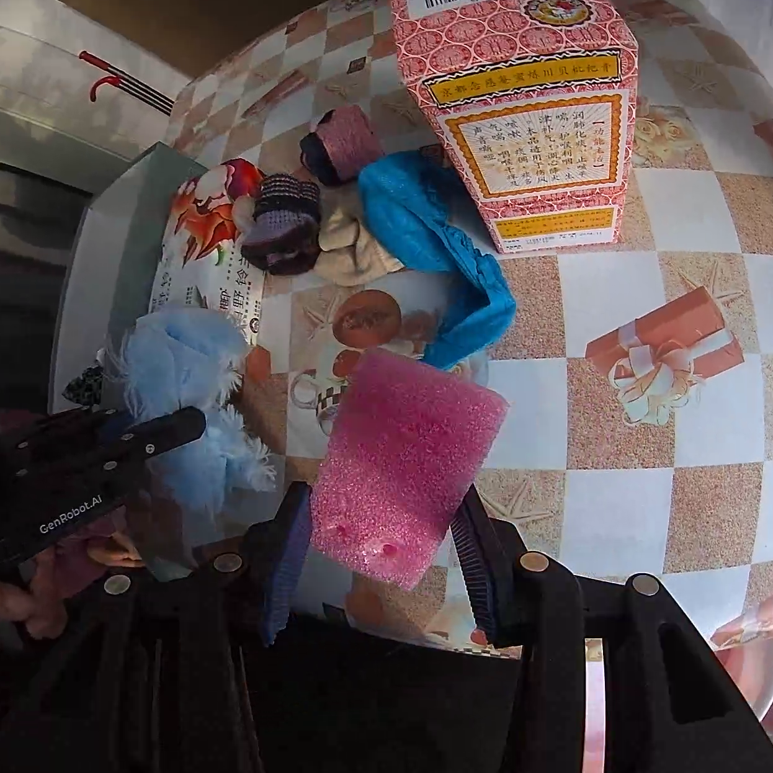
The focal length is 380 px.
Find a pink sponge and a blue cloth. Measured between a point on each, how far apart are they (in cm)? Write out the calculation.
Pink sponge: pixel (413, 430), depth ≈ 10.6 cm
Blue cloth: pixel (406, 192), depth ≈ 20.0 cm
Difference in the image plane ≈ 12.6 cm
Depth difference = 20.0 − 10.6 = 9.4 cm
Straight-line distance = √(difference in the image plane² + depth difference²) = √(12.6² + 9.4²) = 15.7 cm
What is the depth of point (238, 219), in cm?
26.7
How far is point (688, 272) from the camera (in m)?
0.165
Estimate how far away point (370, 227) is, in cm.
20.6
